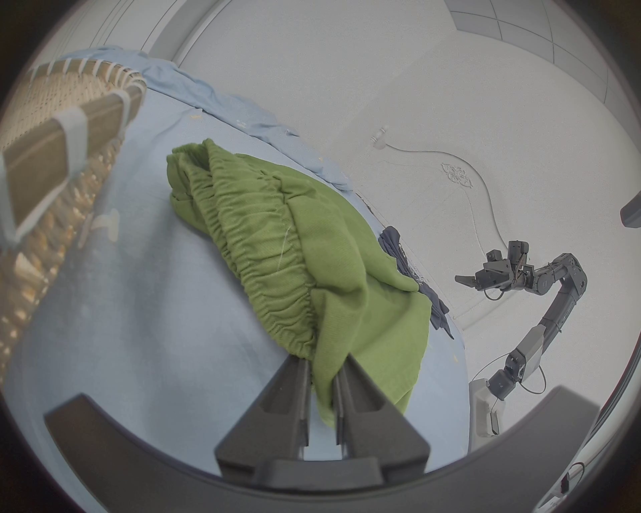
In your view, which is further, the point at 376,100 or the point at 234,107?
the point at 376,100

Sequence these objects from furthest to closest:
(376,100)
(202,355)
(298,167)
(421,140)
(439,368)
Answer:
1. (376,100)
2. (421,140)
3. (298,167)
4. (439,368)
5. (202,355)

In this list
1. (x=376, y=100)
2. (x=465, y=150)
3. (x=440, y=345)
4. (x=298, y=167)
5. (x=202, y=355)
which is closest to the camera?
(x=202, y=355)

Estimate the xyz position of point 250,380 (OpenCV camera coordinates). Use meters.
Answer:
(-0.038, 0.066, 0.077)

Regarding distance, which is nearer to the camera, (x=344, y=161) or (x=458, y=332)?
(x=458, y=332)

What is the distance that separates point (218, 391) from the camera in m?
0.062

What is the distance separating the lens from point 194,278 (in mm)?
93

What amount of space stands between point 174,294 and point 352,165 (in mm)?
1475

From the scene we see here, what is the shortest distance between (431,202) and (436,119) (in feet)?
2.176

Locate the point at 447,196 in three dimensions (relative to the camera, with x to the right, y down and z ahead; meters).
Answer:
(0.716, -0.341, 0.810)

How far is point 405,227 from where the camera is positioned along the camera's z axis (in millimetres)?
968

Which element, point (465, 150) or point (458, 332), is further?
point (465, 150)

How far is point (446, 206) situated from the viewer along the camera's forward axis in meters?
0.813

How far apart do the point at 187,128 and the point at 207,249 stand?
0.277 metres

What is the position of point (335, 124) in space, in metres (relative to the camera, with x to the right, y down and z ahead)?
(0.145, -1.319, 1.469)

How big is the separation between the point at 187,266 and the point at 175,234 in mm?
29

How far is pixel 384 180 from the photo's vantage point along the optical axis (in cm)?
109.7

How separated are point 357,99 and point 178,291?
6.631 feet

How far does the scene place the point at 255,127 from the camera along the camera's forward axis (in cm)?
44.7

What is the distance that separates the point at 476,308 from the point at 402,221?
63.5 centimetres

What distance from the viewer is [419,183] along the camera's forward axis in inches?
36.52

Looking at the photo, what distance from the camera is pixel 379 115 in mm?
1217

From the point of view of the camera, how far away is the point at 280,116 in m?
1.213
